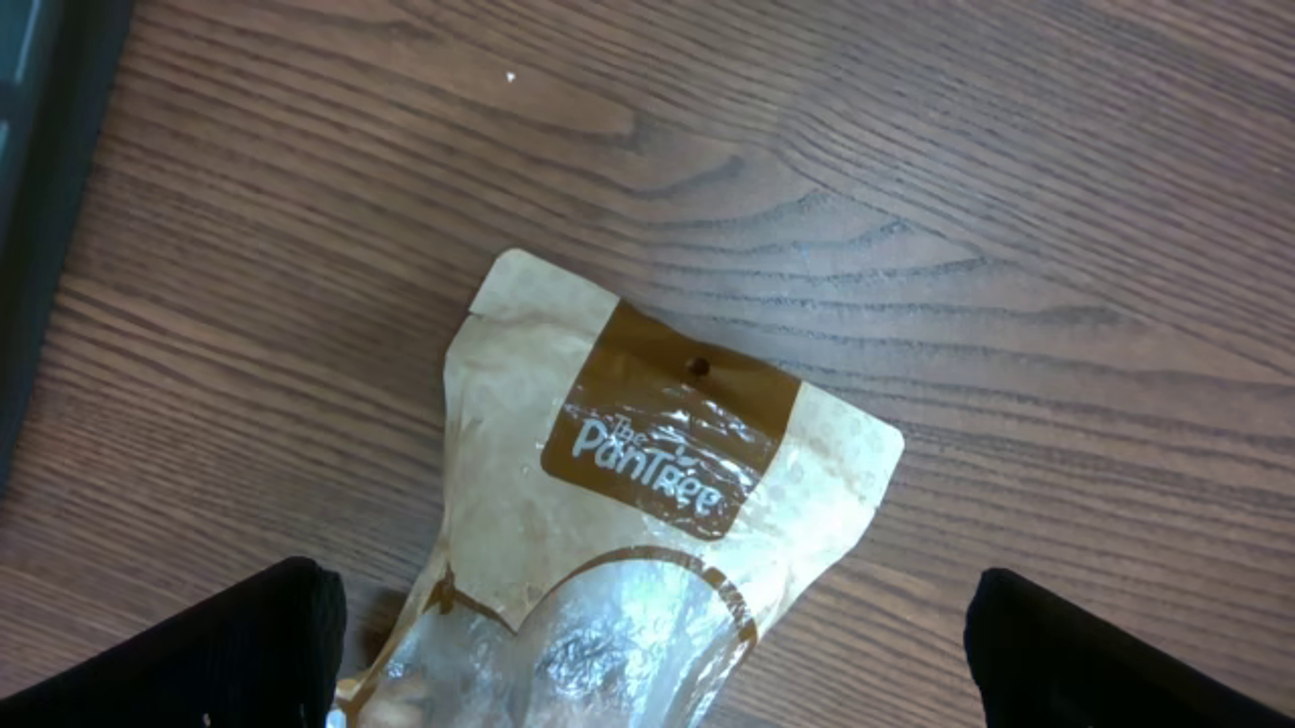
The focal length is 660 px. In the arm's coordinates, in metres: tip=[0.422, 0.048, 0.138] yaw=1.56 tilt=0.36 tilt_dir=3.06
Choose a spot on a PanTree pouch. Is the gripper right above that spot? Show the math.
PanTree pouch: at (668, 476)
Spot straight below the gripper: (638, 433)
Offset right in the image ≈ 0.010 m
Offset up in the image ≈ -0.015 m
Image right, in the arm's axes = (cos(yaw), sin(yaw)) = (cos(1.56), sin(1.56)) = (0.011, 1.000)
Image up, in the arm's axes = (-sin(yaw), cos(yaw)) = (-1.000, 0.011)
Move = offset right × image right + offset up × image up = 0.010 × (0.011, 1.000) + (-0.015) × (-1.000, 0.011) = (0.015, 0.010) m
New position = tip + move = (0.422, 0.048) + (0.015, 0.010) = (0.437, 0.058) m
Length of the move = √(0.015² + 0.010²) = 0.018 m
Lined up (within 0.02 m)? 0.018 < 0.02, so yes
